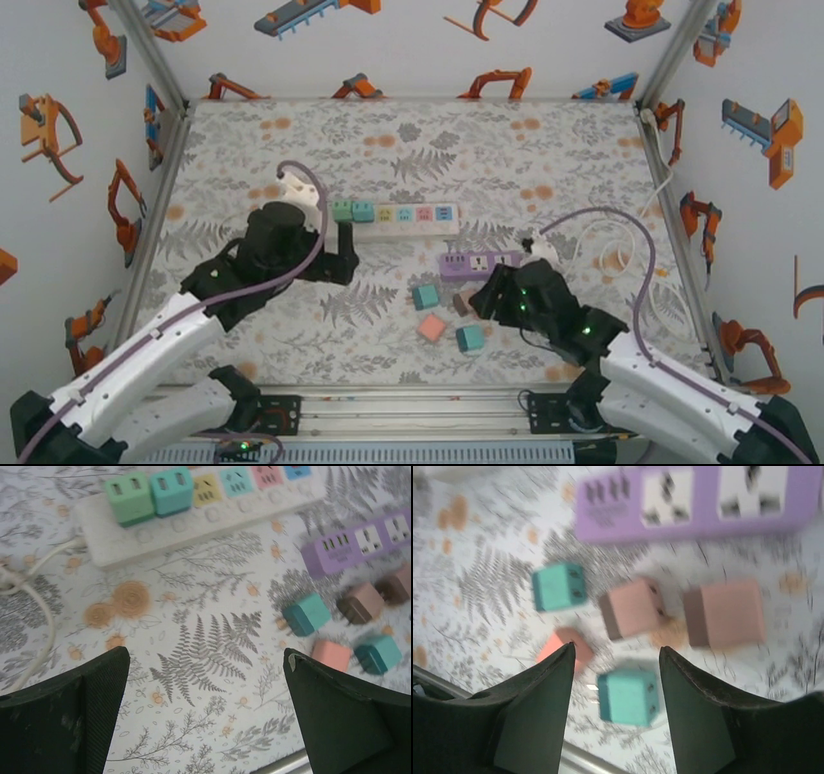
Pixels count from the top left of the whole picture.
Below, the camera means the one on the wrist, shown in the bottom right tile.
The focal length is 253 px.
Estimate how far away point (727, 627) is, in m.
0.155
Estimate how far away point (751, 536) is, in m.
0.167
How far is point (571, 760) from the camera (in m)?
0.273
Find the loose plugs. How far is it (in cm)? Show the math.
Position in the image: (628, 698)
Edges: (599, 697), (658, 697)
Apparent size = 658 − 599 = 59 px
True size ≈ 4.9 cm
Distance from the camera = focal length × true size ÷ apparent size = 253 × 4.9 ÷ 59 = 21.0 cm
